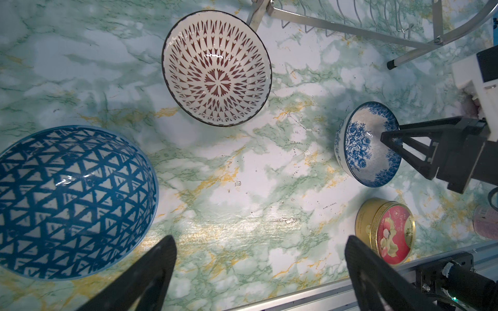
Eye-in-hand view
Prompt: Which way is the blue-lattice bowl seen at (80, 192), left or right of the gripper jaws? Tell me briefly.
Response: From what I can see, left.

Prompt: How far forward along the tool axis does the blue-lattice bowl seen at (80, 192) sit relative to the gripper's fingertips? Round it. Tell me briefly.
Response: 0.08 metres more.

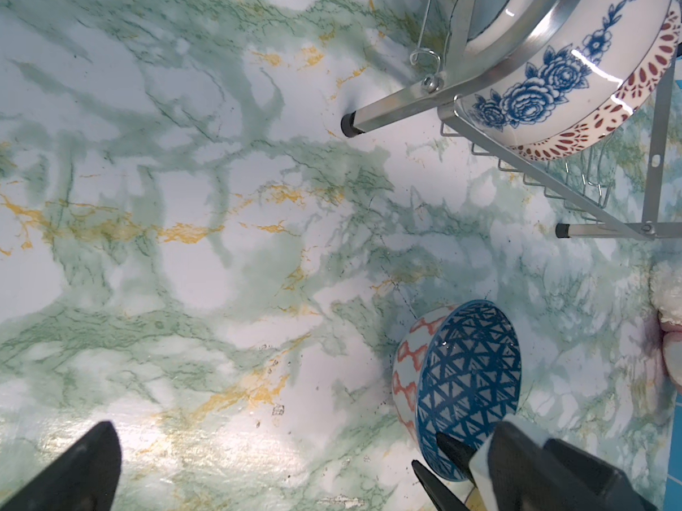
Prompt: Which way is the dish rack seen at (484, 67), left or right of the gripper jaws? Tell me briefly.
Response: From what I can see, right.

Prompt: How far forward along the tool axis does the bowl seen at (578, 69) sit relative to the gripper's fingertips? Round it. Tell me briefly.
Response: 0.14 metres more.

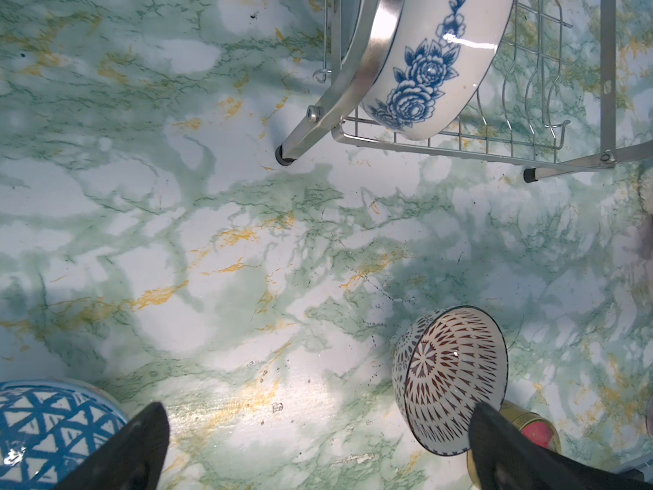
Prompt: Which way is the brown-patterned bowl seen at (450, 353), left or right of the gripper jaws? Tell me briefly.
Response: From what I can see, right.

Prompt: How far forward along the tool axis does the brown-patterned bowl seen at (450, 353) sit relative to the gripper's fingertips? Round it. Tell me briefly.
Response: 0.17 metres more.

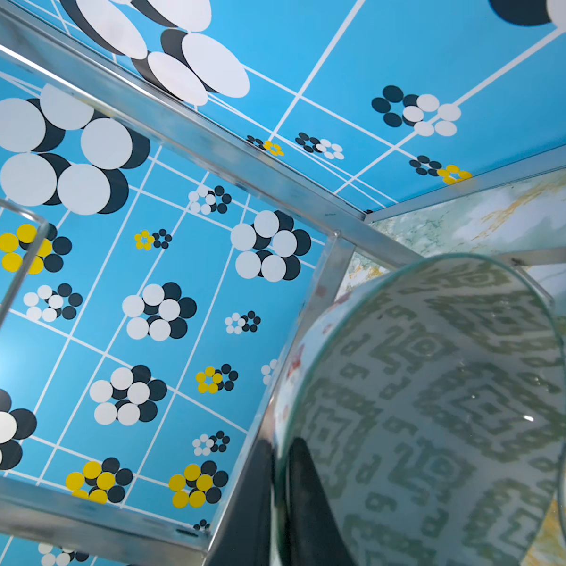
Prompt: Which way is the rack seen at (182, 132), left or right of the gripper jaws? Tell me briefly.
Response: From what I can see, left.

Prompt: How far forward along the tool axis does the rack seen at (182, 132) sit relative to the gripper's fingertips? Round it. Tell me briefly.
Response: 0.08 metres more.

